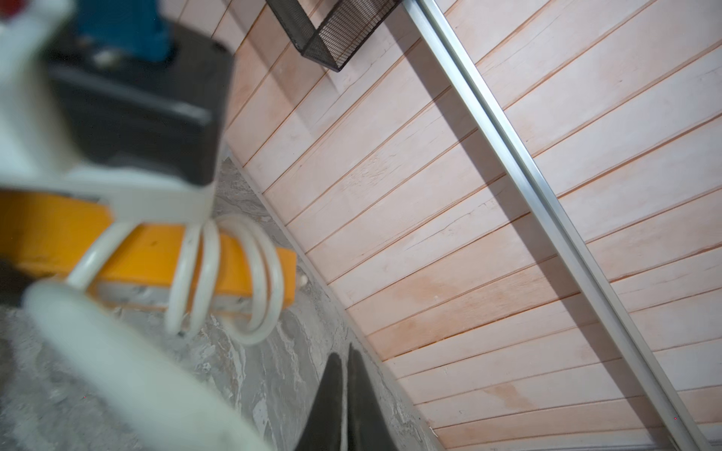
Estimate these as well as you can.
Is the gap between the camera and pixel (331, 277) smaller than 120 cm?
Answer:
Yes
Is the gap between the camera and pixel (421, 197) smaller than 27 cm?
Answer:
No
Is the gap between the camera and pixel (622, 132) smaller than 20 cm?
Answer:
No
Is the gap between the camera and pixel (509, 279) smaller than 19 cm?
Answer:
No
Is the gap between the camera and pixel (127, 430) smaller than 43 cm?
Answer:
Yes
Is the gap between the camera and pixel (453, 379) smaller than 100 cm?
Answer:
Yes
